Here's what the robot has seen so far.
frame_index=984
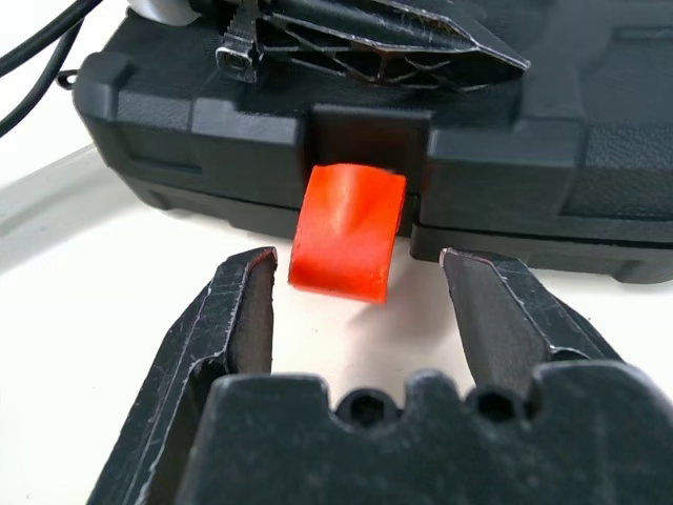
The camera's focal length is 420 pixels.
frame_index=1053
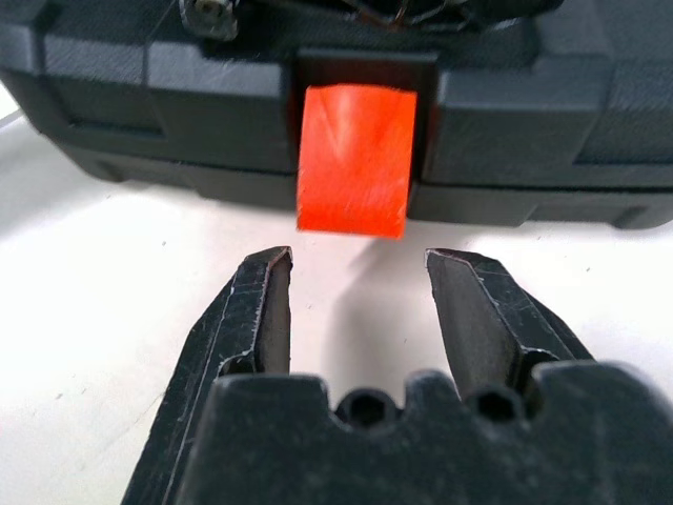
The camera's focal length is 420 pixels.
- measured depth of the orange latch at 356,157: 10.2 cm
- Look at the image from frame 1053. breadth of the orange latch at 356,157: 2.8 cm
